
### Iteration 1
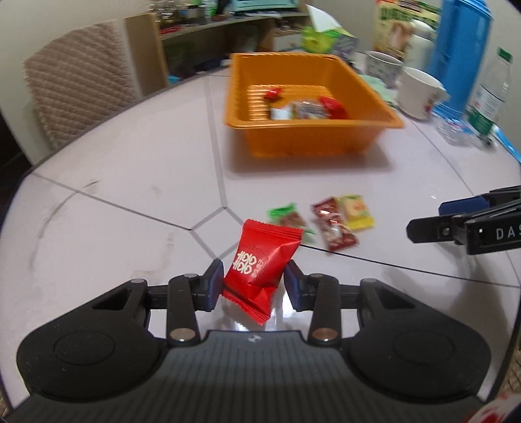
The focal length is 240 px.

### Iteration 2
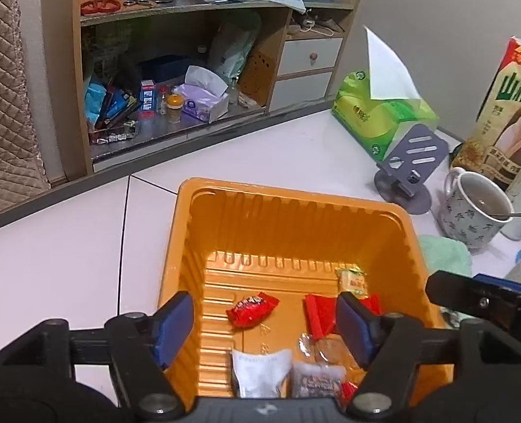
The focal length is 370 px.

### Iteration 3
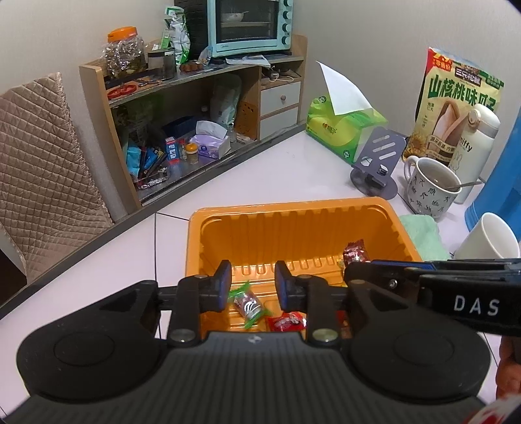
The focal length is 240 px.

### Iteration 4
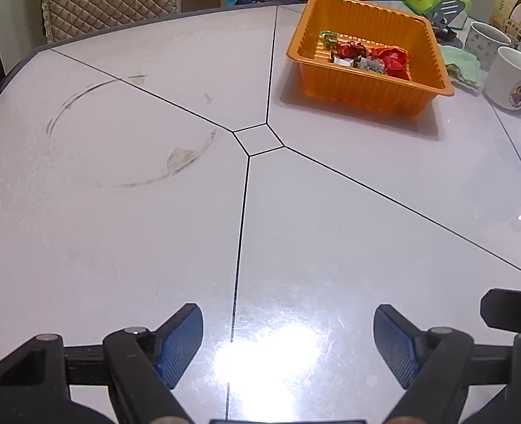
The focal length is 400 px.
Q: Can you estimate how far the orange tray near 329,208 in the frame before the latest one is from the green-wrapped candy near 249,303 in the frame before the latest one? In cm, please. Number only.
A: 12.1
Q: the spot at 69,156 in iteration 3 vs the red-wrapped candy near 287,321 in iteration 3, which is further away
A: spot at 69,156 in iteration 3
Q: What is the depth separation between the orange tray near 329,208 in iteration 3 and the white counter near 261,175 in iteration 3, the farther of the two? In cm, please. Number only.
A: 14.3
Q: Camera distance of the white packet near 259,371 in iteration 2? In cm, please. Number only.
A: 26.1
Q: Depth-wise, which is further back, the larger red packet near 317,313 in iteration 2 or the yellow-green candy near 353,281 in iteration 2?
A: yellow-green candy
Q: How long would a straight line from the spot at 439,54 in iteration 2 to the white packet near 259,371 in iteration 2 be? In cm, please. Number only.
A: 102.5
